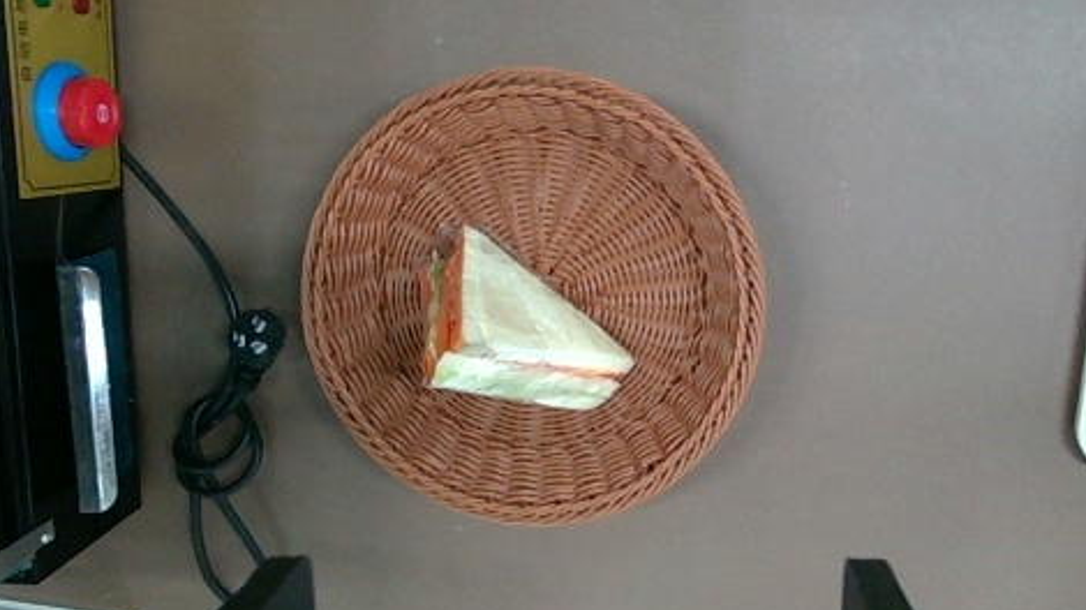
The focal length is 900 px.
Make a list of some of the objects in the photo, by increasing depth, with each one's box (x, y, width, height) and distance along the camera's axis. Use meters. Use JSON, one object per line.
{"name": "wrapped sandwich", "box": [423, 226, 210, 183], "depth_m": 0.507}
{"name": "brown wicker basket", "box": [303, 69, 462, 456], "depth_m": 0.586}

